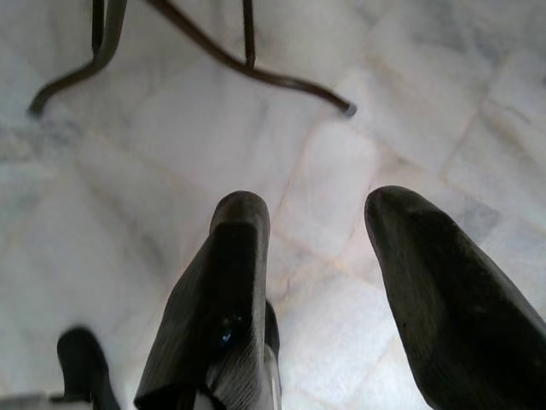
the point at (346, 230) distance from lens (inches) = 26.3
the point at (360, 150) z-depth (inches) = 27.3
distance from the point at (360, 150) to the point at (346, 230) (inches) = 6.4
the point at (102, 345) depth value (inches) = 24.8
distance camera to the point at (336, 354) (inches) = 25.1
